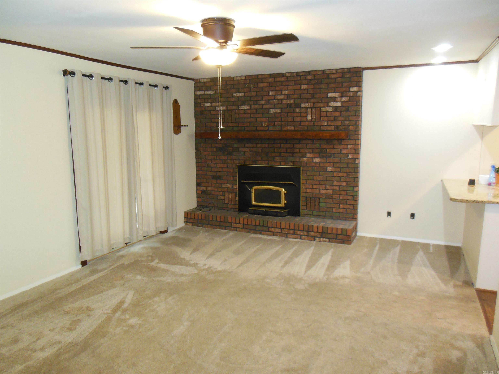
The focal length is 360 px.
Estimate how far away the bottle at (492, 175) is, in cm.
431.4
